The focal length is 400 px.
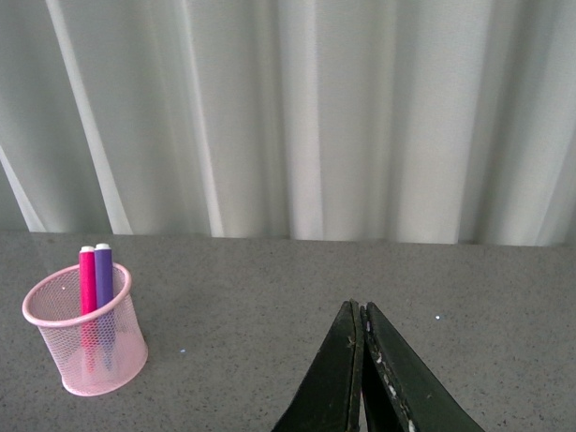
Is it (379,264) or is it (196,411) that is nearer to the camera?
(196,411)

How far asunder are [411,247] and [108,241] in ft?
1.60

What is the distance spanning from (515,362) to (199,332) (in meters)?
0.35

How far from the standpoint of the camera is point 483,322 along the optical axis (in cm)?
44.9

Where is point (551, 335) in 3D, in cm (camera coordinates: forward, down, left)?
(42.2, 13.6, -29.9)

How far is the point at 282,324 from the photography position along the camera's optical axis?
0.47 meters

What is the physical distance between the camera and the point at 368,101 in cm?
54.3

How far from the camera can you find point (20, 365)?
1.435 feet

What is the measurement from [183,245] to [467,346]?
0.44 m

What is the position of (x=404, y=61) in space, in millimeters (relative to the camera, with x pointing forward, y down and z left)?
(510, -202, -152)

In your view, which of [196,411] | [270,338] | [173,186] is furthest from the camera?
[173,186]

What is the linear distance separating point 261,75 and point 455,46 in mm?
252

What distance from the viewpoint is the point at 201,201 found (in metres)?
0.65

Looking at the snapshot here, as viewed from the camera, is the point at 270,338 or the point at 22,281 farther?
the point at 22,281

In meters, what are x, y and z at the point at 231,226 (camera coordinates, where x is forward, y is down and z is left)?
(0.642, 0.016, 0.088)

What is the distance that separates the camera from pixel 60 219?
2.288 ft

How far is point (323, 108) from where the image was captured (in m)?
0.52

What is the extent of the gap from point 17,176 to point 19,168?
15mm

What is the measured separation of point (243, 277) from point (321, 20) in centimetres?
34.6

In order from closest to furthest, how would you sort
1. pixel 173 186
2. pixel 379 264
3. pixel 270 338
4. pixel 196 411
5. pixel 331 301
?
pixel 196 411
pixel 270 338
pixel 331 301
pixel 379 264
pixel 173 186

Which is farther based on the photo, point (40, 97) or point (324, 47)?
point (40, 97)

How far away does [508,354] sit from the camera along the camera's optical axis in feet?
1.33

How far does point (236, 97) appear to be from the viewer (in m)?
0.54
